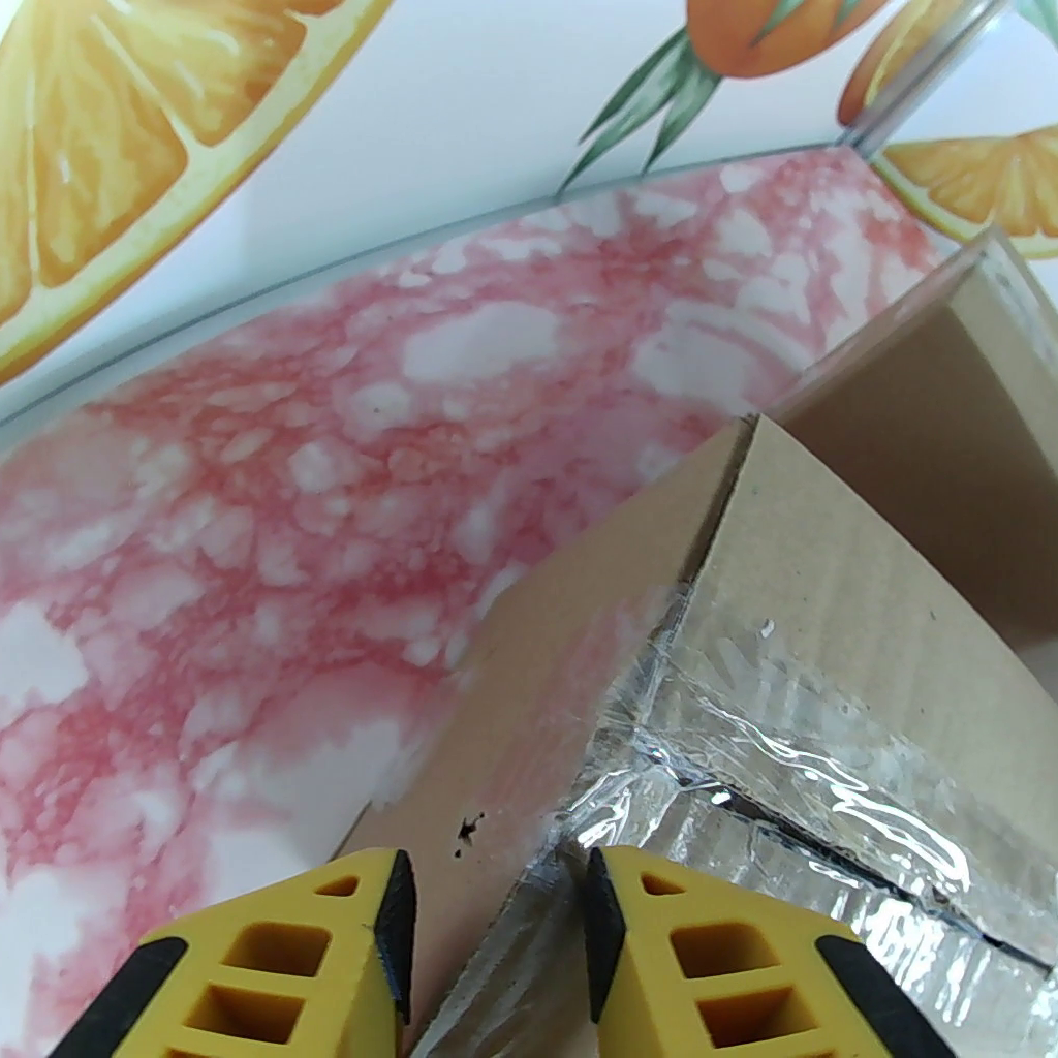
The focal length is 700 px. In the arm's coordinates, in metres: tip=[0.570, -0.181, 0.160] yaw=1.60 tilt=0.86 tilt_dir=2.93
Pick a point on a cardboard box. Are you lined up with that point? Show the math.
Cardboard box: pixel (957, 442)
Spot straight below the gripper: (344, 808)
Gap right in the image ~ 0.186 m
Gap up in the image ~ 0.109 m
Image right, in the arm's axes = (cos(yaw), sin(yaw)) = (cos(1.60), sin(1.60)) = (-0.029, 1.000)
Image up, in the arm's axes = (-sin(yaw), cos(yaw)) = (-1.000, -0.029)
Move = gap right * image right + gap up * image up = 0.186 * (-0.029, 1.000) + 0.109 * (-1.000, -0.029) = (-0.114, 0.183) m
Target = tip + move = (0.570, -0.181) + (-0.114, 0.183) = (0.456, 0.002) m
Distance to move = sqrt((-0.114)**2 + 0.183**2) = 0.216 m
Lined up (within 0.02 m)? 0.216 >= 0.02, so no
